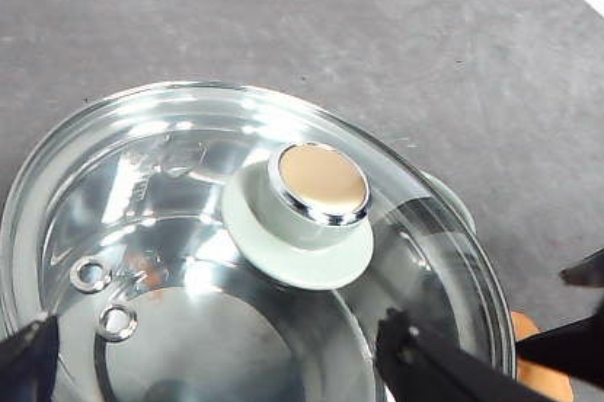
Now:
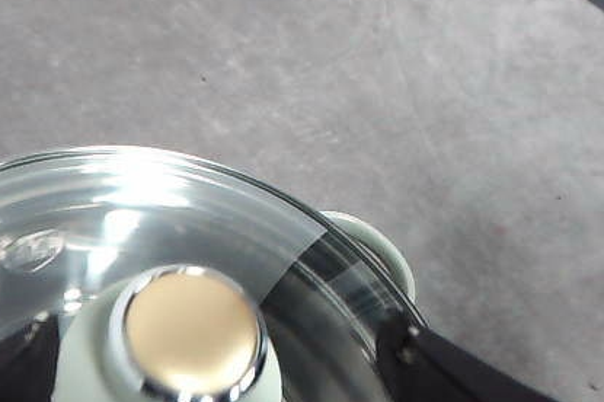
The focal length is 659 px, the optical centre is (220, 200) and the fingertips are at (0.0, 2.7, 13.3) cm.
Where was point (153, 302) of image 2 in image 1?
[298, 157]
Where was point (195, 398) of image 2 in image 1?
[319, 214]
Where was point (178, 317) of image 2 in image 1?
[312, 170]
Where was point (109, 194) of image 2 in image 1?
[248, 124]
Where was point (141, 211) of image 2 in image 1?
[269, 143]
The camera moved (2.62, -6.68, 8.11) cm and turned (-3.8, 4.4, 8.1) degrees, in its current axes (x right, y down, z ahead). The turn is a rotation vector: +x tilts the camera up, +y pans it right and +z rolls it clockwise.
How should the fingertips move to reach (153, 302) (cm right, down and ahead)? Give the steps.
Same point in image 1: (298, 157)
Lens distortion: small
With the camera's turn undone = (298, 157) rotated by (3.8, -4.4, -8.1) degrees = (238, 106)
Shift in y = 106 − 302 = -196 px
Pixels from centre = 106 − 200 = -94 px
Depth = (focal length × move down − pixels from centre × move ahead) / shift = (659 × (-6.68) − (-94) × 8.11) / (-196) = (-4402.12 − (-762.34)) / (-196) = -3639.78 / (-196) = 18.6 cm
Right of the camera = (x − centre x) × depth / focal length = (153 − 220) × 18.6 / 659 = -1.9 cm
Down from the camera = (y − centre y) × depth / focal length = (302 − 200) × 18.6 / 659 = 2.9 cm
From the fingertips = (right, down, depth) − fingertips = (-1.9, 2.9, 18.6) − (0.0, 2.7, 13.3) = (-1.9, 0.2, 5.3) cm
Is that point where the fingertips would close? no
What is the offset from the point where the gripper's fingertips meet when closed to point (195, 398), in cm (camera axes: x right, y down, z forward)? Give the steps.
Same point in image 1: (319, 214)
Lens distortion: small
With the camera's turn undone = (319, 214) rotated by (3.8, -4.4, -8.1) degrees = (266, 160)
Shift in y = 160 − 398 = -238 px
Pixels from centre = 160 − 200 = -40 px
Depth = (focal length × move down − pixels from centre × move ahead) / shift = (659 × (-6.68) − (-40) × 8.11) / (-238) = (-4402.12 − (-324.4)) / (-238) = -4077.72 / (-238) = 17.1 cm
Right of the camera = (x − centre x) × depth / focal length = (195 − 220) × 17.1 / 659 = -0.6 cm
Down from the camera = (y − centre y) × depth / focal length = (398 − 200) × 17.1 / 659 = 5.1 cm
From the fingertips = (right, down, depth) − fingertips = (-0.6, 5.1, 17.1) − (0.0, 2.7, 13.3) = (-0.6, 2.4, 3.8) cm
Is that point where the fingertips would close? no
